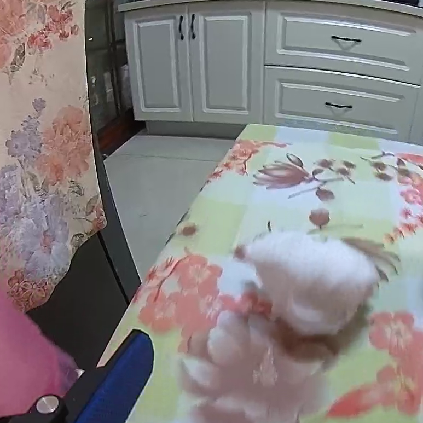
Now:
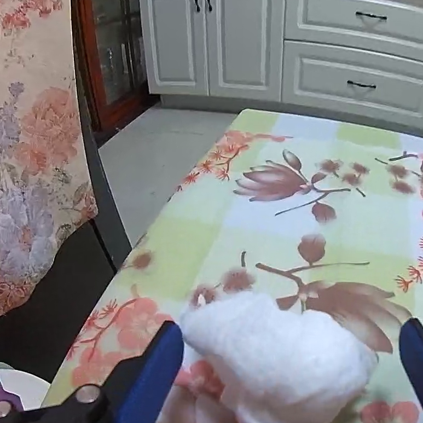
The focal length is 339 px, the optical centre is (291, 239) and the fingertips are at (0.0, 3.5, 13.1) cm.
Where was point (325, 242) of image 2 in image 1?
[328, 213]
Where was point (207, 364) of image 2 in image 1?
[252, 294]
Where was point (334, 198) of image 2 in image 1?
[331, 185]
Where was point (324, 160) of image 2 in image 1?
[320, 159]
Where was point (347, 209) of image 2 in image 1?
[342, 192]
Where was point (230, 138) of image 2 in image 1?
[242, 145]
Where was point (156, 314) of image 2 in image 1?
[207, 265]
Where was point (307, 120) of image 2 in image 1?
[302, 131]
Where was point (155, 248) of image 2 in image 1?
[198, 221]
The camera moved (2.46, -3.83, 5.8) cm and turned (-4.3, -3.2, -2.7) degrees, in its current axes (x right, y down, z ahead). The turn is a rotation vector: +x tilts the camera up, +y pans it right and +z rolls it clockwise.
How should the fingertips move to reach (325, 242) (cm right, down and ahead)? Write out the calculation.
Match in image 1: (328, 213)
Lens distortion: small
Without the rotation = (328, 213) rotated by (4.3, 3.2, 2.7) degrees = (350, 189)
Shift in y = 189 - 242 = -53 px
Pixels from centre = 189 - 239 = -50 px
Depth = (focal length * move down - pixels from centre * move ahead) / shift = (339 * (-3.83) - (-50) * 5.8) / (-53) = (-1298.37 - (-290)) / (-53) = -1008.37 / (-53) = 19.0 cm
Right of the camera = (x - centre x) * depth / focal length = (325 - 291) * 19.0 / 339 = 1.9 cm
Down from the camera = (y - centre y) * depth / focal length = (242 - 239) * 19.0 / 339 = 0.2 cm
From the fingertips = (right, down, depth) - fingertips = (1.9, 0.2, 19.0) - (0.0, 3.5, 13.1) = (1.9, -3.3, 5.9) cm
Is that point where the fingertips would close? no
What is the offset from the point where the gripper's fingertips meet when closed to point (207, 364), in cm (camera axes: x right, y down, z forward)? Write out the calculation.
Match in image 1: (252, 294)
Lens distortion: too large to triangulate
Estimated depth: about 13.8 cm
Right of the camera: about -3.7 cm
Down from the camera: about 5.5 cm
From the fingertips = (right, down, depth) - fingertips = (-3.7, 5.5, 13.8) - (0.0, 3.5, 13.1) = (-3.7, 2.0, 0.7) cm
Is that point where the fingertips would close? no
